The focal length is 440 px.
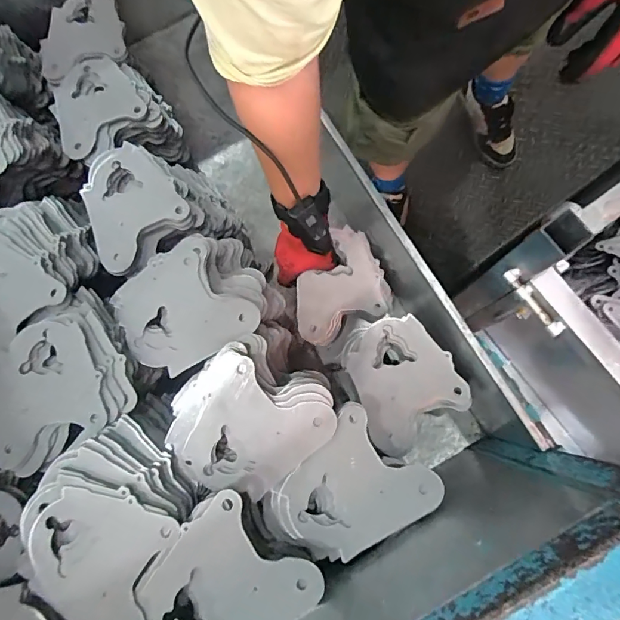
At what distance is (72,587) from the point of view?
44.3 centimetres

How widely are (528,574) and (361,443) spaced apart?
0.213m

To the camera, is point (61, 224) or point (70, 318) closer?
point (70, 318)

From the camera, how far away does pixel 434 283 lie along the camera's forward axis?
500 millimetres

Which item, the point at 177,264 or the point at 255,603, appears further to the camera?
the point at 177,264

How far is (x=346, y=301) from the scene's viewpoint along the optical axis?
651 mm

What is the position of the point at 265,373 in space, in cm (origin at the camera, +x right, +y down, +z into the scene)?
(-5.1, 7.2, 50.2)

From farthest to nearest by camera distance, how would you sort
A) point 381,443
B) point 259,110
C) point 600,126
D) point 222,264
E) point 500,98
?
point 600,126 > point 500,98 > point 222,264 > point 381,443 > point 259,110

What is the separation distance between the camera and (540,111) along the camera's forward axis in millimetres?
1241

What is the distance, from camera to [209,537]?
43.3 centimetres

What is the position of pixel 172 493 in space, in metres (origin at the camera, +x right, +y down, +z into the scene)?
(-0.146, 0.195, 0.471)

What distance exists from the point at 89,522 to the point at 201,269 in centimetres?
29.5

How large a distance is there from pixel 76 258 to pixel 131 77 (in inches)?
12.38

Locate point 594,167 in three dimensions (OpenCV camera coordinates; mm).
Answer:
(765, -384, 1179)

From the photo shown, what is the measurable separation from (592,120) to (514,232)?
46.4 cm

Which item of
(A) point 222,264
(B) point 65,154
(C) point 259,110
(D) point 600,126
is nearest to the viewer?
(C) point 259,110

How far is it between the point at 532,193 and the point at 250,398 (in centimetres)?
104.8

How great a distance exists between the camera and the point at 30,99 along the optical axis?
0.706m

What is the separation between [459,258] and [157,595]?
3.011 feet

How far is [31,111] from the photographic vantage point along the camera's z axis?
0.705 m

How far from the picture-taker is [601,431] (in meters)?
0.738

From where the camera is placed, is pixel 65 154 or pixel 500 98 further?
pixel 500 98

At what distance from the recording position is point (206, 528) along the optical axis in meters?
0.433
